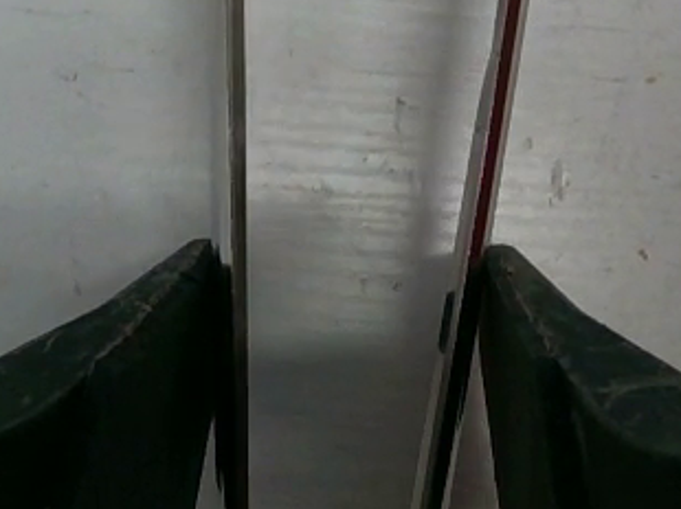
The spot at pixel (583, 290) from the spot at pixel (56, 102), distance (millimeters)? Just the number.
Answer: 102
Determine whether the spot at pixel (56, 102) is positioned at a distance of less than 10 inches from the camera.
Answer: Yes.
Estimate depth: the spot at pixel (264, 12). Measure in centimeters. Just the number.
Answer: 15.6
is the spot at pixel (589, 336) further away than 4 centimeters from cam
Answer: Yes.
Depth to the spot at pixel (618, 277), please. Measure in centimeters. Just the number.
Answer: 16.0
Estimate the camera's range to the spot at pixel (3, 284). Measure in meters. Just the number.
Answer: 0.152
